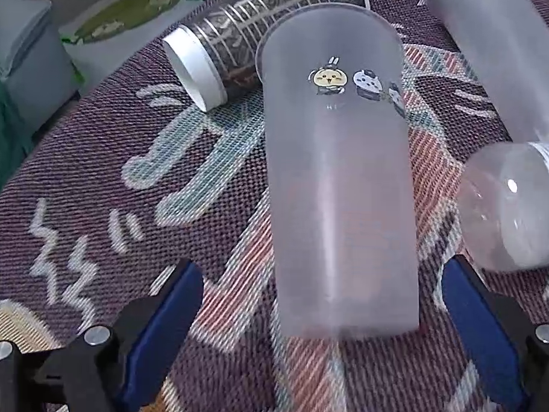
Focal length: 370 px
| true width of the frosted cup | 0.062m |
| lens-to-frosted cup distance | 0.146m |
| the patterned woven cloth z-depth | 0.208m |
